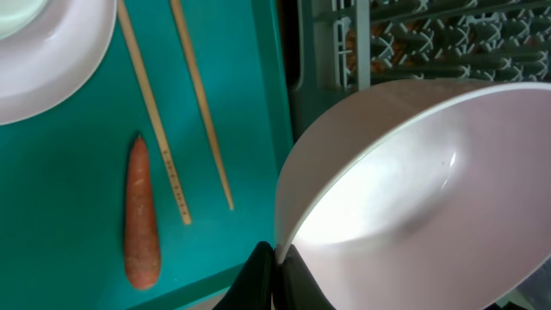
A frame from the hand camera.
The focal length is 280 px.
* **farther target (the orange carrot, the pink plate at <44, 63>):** The orange carrot
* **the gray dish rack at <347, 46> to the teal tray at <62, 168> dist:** 23.2 centimetres
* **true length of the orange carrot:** 12.7 centimetres
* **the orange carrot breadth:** 2.1 centimetres
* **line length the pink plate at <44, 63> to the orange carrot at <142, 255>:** 15.8 centimetres
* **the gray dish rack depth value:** 19.7 centimetres
